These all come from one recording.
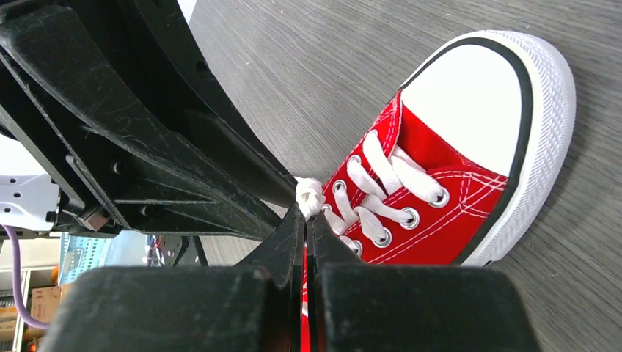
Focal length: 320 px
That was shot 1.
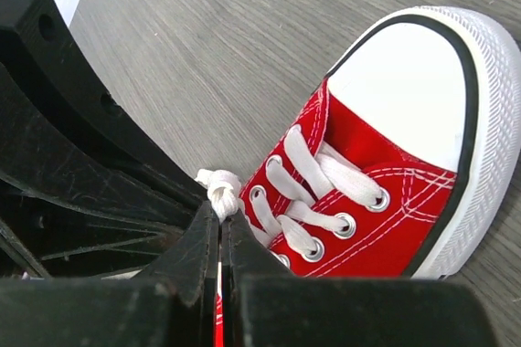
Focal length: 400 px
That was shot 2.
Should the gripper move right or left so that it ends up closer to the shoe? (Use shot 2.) right
